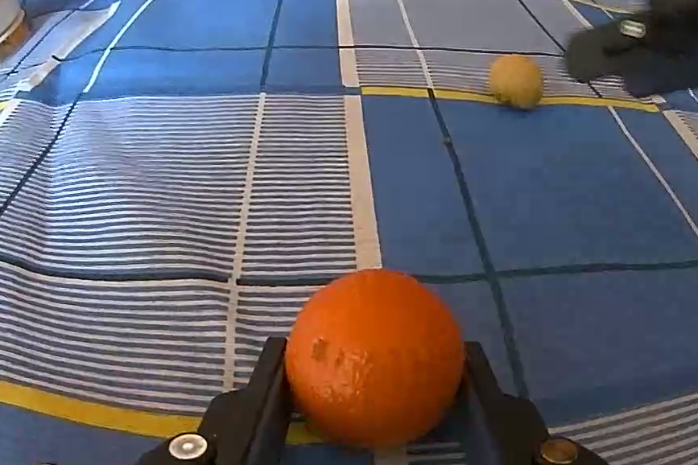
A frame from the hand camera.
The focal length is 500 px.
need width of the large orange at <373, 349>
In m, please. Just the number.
0.037
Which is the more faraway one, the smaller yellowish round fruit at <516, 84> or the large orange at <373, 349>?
smaller yellowish round fruit
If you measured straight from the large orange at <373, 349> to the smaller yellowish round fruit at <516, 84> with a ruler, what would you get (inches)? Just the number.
6.5
